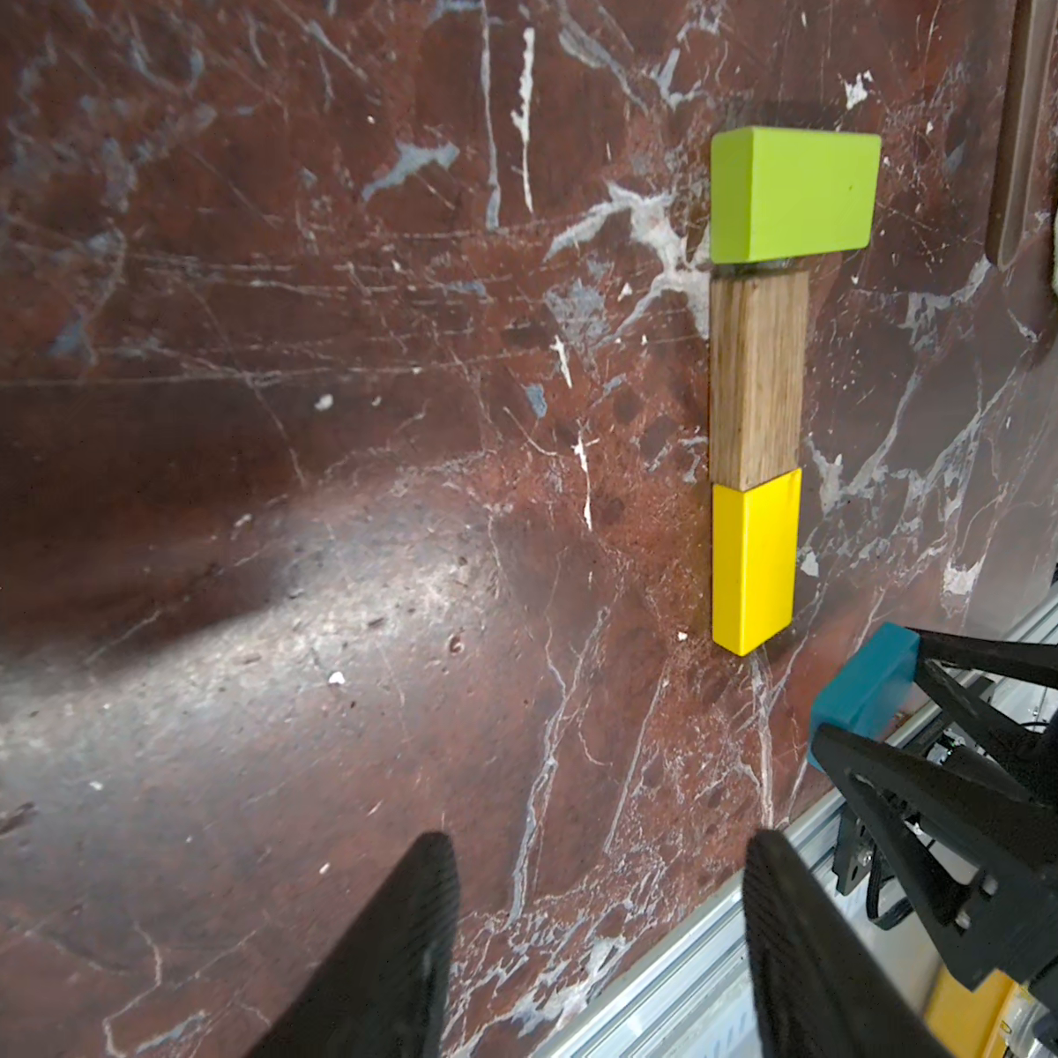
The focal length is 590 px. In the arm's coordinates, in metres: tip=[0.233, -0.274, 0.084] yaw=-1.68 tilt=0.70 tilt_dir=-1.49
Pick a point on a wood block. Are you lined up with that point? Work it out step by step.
Wood block: at (760, 306)
Going straight down, the gripper lands at: (415, 662)
Offset right in the picture ≈ 0.104 m
Offset up in the picture ≈ 0.078 m
Picture right, in the arm's axes = (cos(yaw), sin(yaw)) = (cos(-1.68), sin(-1.68)) = (-0.109, -0.994)
Picture up, in the arm's axes = (-sin(yaw), cos(yaw)) = (0.994, -0.109)
Move = offset right × picture right + offset up × picture up = 0.104 × (-0.109, -0.994) + 0.078 × (0.994, -0.109) = (0.066, -0.112) m
New position = tip + move = (0.233, -0.274) + (0.066, -0.112) = (0.299, -0.386) m
Distance to move = √(0.066² + (-0.112)²) = 0.130 m
Lined up (within 0.02 m)? 0.130 ≥ 0.02, so no
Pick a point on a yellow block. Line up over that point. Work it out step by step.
Yellow block: at (755, 519)
Going straight down, the gripper lands at: (415, 662)
Offset right in the picture ≈ 0.112 m
Offset up in the picture ≈ 0.015 m
Picture right, in the arm's axes = (cos(yaw), sin(yaw)) = (cos(-1.68), sin(-1.68)) = (-0.109, -0.994)
Picture up, in the arm's axes = (-sin(yaw), cos(yaw)) = (0.994, -0.109)
Move = offset right × picture right + offset up × picture up = 0.112 × (-0.109, -0.994) + 0.015 × (0.994, -0.109) = (0.003, -0.113) m
New position = tip + move = (0.233, -0.274) + (0.003, -0.113) = (0.236, -0.387) m
Distance to move = √(0.003² + (-0.113)²) = 0.113 m
Lined up before the move (within 0.02 m)? 0.113 ≥ 0.02, so no
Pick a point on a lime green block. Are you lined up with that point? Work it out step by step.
Lime green block: at (790, 178)
Going straight down, the gripper lands at: (415, 662)
Offset right in the picture ≈ 0.112 m
Offset up in the picture ≈ 0.109 m
Picture right, in the arm's axes = (cos(yaw), sin(yaw)) = (cos(-1.68), sin(-1.68)) = (-0.109, -0.994)
Picture up, in the arm's axes = (-sin(yaw), cos(yaw)) = (0.994, -0.109)
Move = offset right × picture right + offset up × picture up = 0.112 × (-0.109, -0.994) + 0.109 × (0.994, -0.109) = (0.096, -0.123) m
New position = tip + move = (0.233, -0.274) + (0.096, -0.123) = (0.329, -0.397) m
Distance to move = √(0.096² + (-0.123)²) = 0.156 m
Lined up (within 0.02 m)? 0.156 ≥ 0.02, so no
